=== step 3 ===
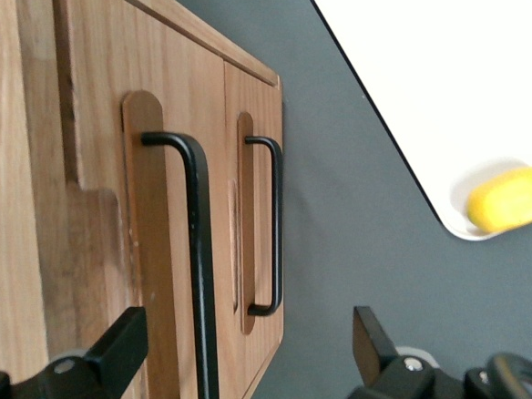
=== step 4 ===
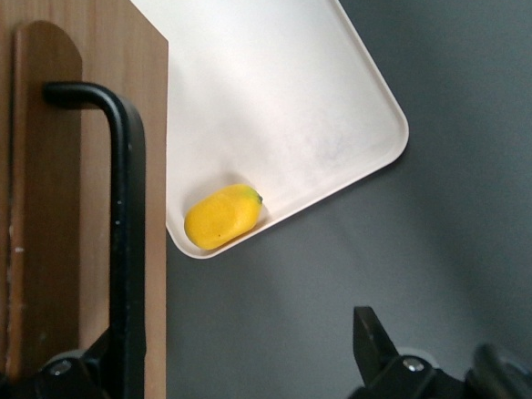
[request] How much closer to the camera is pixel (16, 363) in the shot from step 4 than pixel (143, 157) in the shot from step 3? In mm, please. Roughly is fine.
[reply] 69
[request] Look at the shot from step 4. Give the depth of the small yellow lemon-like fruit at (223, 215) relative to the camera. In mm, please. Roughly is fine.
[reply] 334
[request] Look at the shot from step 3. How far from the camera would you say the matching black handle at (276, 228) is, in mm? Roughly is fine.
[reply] 328
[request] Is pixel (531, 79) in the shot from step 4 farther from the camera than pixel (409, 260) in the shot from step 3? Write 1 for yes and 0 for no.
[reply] 0
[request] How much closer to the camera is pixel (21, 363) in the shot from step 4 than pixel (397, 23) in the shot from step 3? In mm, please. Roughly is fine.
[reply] 267
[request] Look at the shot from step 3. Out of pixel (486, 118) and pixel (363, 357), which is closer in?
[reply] pixel (363, 357)
